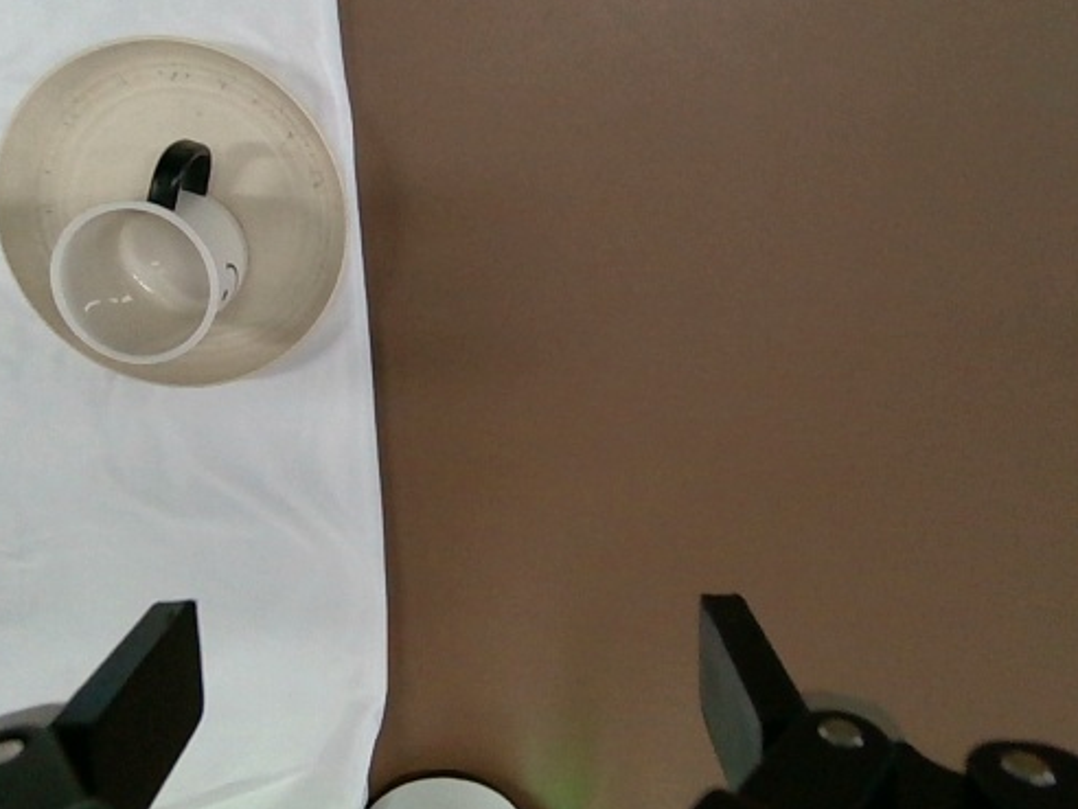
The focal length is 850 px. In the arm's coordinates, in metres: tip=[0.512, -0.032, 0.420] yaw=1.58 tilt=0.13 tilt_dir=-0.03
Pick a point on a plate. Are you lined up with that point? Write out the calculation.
Plate: pixel (294, 178)
Going straight down, the gripper lands at: (487, 238)
Gap right in the image: about -0.126 m
Gap up in the image: about 0.042 m
Image right, in the arm's axes = (cos(yaw), sin(yaw)) = (cos(1.58), sin(1.58)) = (-0.009, 1.000)
Image up, in the arm's axes = (-sin(yaw), cos(yaw)) = (-1.000, -0.009)
Move = gap right * image right + gap up * image up = -0.126 * (-0.009, 1.000) + 0.042 * (-1.000, -0.009) = (-0.041, -0.126) m
Goal = tip + move = (0.512, -0.032) + (-0.041, -0.126) = (0.471, -0.158) m
Distance to move = sqrt((-0.041)^2 + (-0.126)^2) = 0.133 m
Lined up (within 0.02 m)? 0.133 >= 0.02, so no
